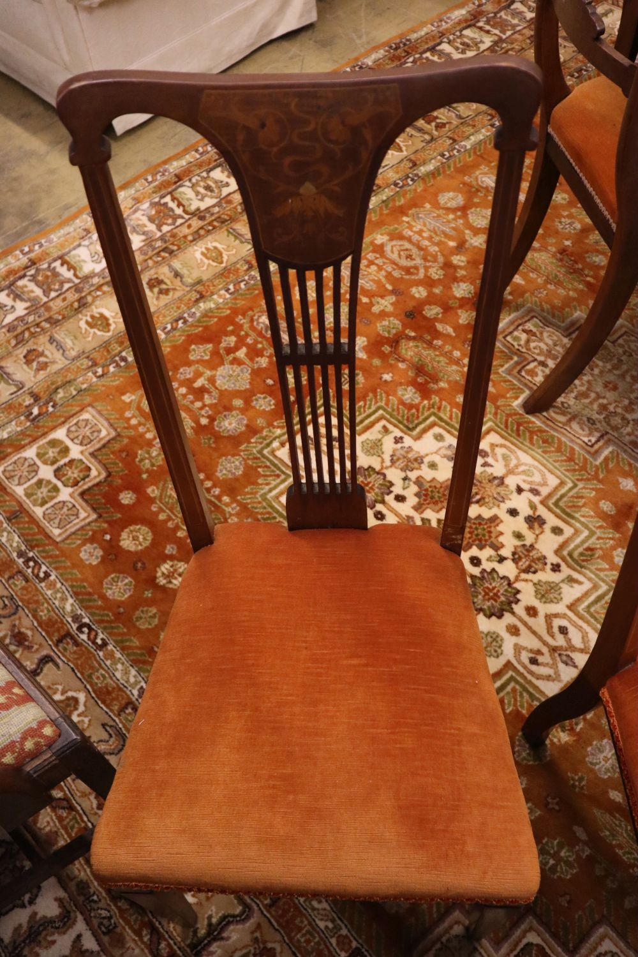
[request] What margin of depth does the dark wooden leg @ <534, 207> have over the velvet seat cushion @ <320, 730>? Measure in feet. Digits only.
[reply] 2.9
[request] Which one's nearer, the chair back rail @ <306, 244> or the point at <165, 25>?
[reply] chair back rail @ <306, 244>
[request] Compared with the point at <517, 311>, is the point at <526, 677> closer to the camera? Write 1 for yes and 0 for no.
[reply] 1
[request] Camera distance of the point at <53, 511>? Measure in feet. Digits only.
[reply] 6.8
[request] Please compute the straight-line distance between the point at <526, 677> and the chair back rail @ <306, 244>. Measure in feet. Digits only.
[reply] 3.0
